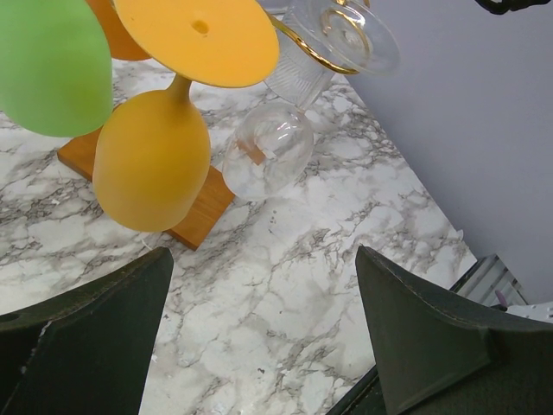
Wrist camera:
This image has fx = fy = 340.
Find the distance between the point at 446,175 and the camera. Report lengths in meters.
About 0.736 meters from the camera.
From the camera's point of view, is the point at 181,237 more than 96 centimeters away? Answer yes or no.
no
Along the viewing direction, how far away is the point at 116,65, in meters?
0.539 meters, roughly.
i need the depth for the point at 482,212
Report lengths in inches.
I'd say 27.9 inches.
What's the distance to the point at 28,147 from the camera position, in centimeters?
Maybe 42.6 centimeters.
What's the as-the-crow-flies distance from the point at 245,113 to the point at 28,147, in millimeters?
Somewhere around 332 millimeters.
